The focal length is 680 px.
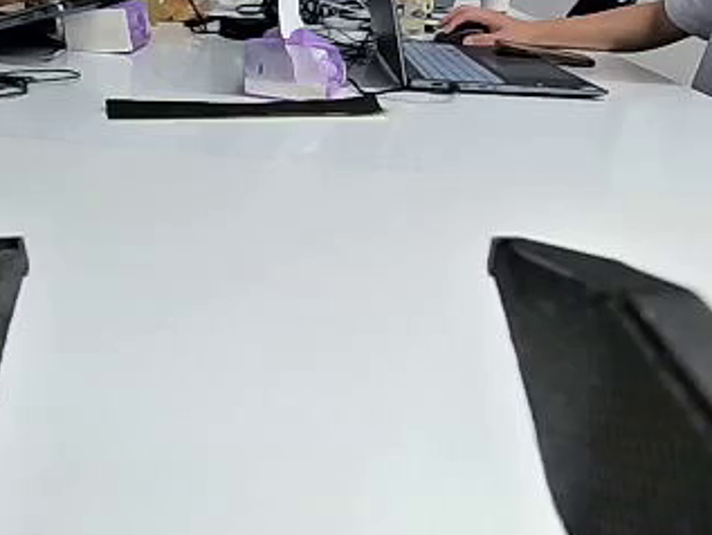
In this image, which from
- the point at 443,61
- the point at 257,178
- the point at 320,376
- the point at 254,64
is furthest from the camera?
the point at 443,61

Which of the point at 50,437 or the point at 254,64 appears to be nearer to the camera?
the point at 50,437

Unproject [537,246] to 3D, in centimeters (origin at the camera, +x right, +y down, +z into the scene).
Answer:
(2.5, -0.3, 9.7)

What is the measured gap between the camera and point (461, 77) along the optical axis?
0.831 metres

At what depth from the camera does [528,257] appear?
0.299ft

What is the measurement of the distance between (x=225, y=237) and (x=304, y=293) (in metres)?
0.076

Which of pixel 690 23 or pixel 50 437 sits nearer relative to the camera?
pixel 50 437

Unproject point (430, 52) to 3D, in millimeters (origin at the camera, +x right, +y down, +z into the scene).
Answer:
(106, -310, 976)

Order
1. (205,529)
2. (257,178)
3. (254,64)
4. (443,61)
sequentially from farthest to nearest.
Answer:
(443,61) > (254,64) > (257,178) > (205,529)

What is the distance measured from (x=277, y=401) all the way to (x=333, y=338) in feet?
0.172

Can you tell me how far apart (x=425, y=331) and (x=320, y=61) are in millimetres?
448

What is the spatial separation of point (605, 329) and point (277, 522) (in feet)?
0.552

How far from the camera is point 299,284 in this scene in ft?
1.165

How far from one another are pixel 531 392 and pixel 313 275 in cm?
27.4

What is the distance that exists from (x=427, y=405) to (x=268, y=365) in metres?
0.067

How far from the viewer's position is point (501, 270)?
0.334 feet

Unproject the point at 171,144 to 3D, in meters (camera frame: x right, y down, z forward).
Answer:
(-0.152, -0.101, 0.543)

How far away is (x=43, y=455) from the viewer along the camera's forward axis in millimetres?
229

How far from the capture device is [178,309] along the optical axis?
322 mm

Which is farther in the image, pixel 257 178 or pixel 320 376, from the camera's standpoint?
pixel 257 178

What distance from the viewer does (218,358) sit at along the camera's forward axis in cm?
29.0

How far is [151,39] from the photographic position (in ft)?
3.237

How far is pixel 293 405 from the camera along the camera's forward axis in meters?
0.269
